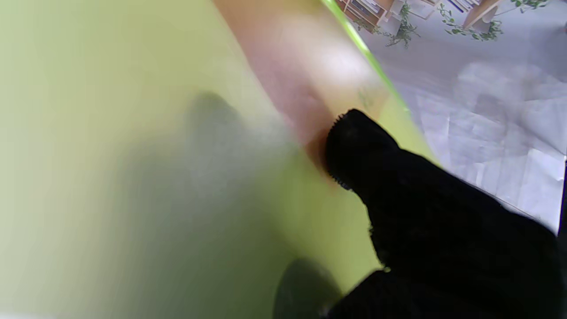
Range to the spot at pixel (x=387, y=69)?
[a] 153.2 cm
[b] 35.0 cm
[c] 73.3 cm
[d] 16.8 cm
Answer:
c
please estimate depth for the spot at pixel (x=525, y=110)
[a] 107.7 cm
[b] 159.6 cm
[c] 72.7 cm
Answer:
c
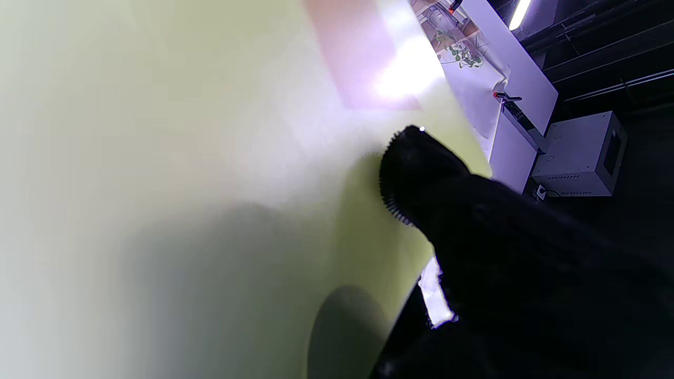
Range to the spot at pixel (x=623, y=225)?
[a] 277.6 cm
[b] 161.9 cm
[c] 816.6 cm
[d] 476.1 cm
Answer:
b
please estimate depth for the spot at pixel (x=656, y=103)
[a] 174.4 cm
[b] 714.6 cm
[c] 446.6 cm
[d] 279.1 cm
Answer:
a
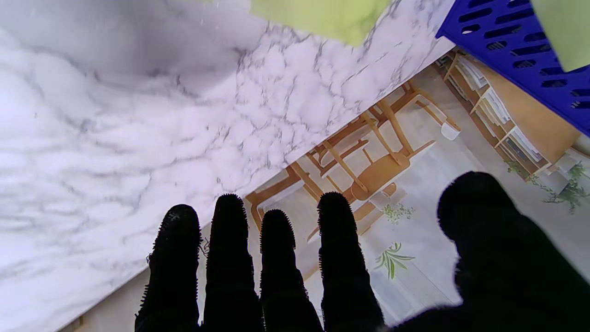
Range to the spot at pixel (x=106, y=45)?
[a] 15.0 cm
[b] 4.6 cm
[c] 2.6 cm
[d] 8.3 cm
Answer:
a
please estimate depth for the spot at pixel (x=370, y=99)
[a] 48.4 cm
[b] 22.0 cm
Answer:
a
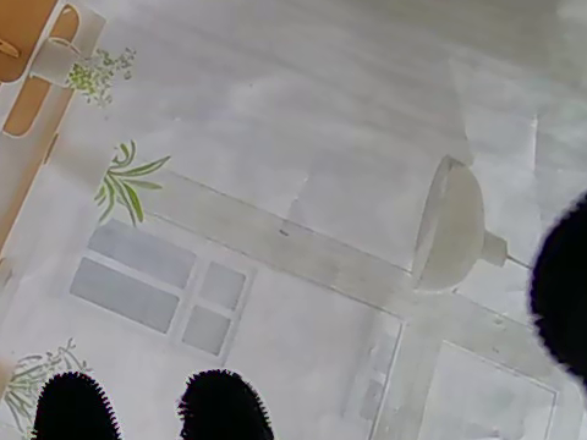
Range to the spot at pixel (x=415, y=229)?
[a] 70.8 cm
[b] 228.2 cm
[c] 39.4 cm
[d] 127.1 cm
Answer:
a
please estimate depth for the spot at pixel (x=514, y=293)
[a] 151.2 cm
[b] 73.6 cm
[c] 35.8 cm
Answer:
b
